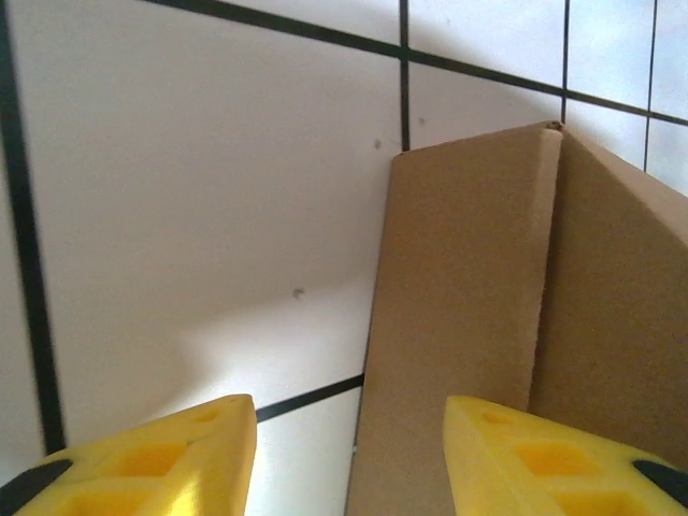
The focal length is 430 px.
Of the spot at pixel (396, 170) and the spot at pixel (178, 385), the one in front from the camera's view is the spot at pixel (178, 385).
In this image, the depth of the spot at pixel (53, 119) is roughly 8 cm.
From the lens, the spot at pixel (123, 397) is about 9 cm away.
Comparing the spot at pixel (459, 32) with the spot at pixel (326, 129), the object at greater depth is the spot at pixel (459, 32).
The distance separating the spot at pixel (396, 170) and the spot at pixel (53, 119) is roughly 9 cm.
